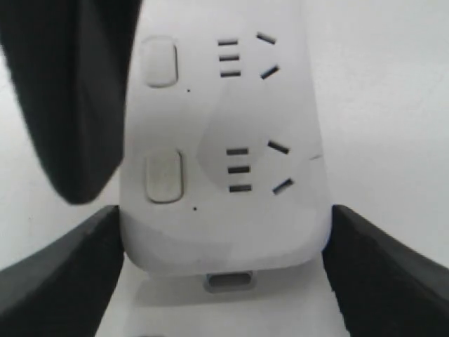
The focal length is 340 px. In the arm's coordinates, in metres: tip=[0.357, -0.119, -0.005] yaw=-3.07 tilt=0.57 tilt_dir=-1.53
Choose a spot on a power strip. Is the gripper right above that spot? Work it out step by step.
Power strip: at (225, 194)
Where the gripper would land: (228, 245)
Offset right in the picture ≈ -0.001 m
Offset up in the picture ≈ 0.016 m
Picture right, in the arm's axes = (cos(yaw), sin(yaw)) = (cos(-3.07), sin(-3.07)) = (-0.997, -0.072)
Picture up, in the arm's axes = (-sin(yaw), cos(yaw)) = (0.072, -0.997)
Move = offset right · picture right + offset up · picture up = -0.001 · (-0.997, -0.072) + 0.016 · (0.072, -0.997) = (0.002, -0.016) m
Target = tip + move = (0.357, -0.119) + (0.002, -0.016) = (0.359, -0.135) m
Length of the move = √(0.002² + (-0.016)²) = 0.016 m
Lined up (within 0.02 m)? 0.016 < 0.02, so yes
